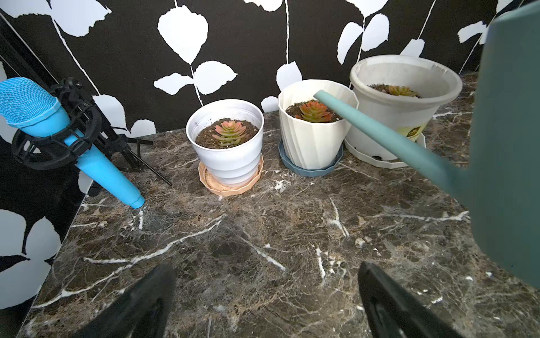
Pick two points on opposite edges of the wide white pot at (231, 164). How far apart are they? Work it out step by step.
Physical size ≈ 15.0 cm
Opposite edges: (212, 102), (252, 175)
Size in pixels = √((252 - 212)² + (175 - 102)²) = 83 px
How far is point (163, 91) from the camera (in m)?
0.47
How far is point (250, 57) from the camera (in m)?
0.46
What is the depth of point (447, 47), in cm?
56.1
